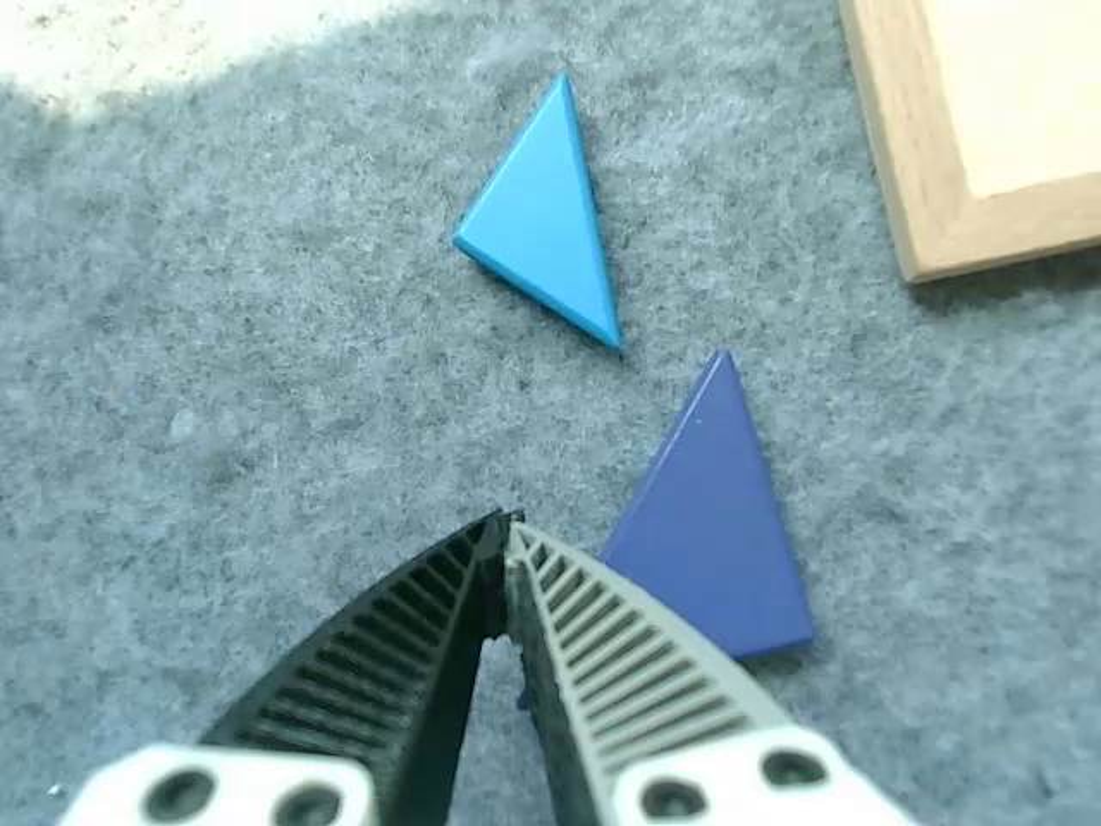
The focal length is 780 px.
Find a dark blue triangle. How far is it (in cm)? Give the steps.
Position in the image: (709, 515)
Opposite edges: (605, 546), (774, 494)
Span in pixels = sqrt((774 - 605)**2 + (546 - 494)**2) = 177 px
True span ~ 2.7 cm
Depth = focal length * true span / span in pixels = 780 * 2.7 / 177 = 11.9 cm
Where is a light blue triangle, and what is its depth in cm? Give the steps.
Position in the image: (546, 214)
Opposite edges: (454, 239), (596, 211)
Span in pixels = sqrt((596 - 454)**2 + (239 - 211)**2) = 145 px
True span ~ 2.4 cm
Depth = focal length * true span / span in pixels = 780 * 2.4 / 145 = 12.9 cm
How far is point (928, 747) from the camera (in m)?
0.120
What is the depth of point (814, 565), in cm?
12.5
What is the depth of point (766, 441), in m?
0.128
